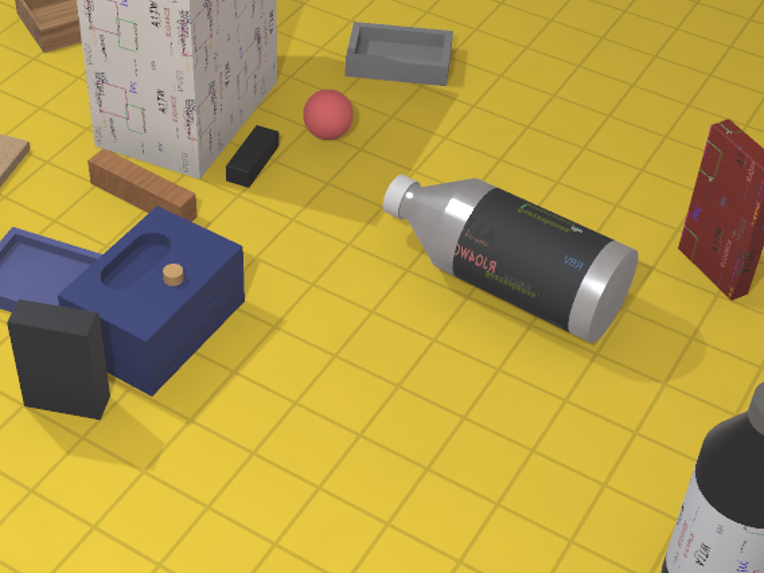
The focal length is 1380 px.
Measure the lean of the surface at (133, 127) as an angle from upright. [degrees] 0
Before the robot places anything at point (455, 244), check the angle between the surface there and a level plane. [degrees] 68
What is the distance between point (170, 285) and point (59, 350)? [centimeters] 9.1
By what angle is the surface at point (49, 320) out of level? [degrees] 1
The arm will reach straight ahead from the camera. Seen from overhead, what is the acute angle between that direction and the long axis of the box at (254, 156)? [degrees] 19
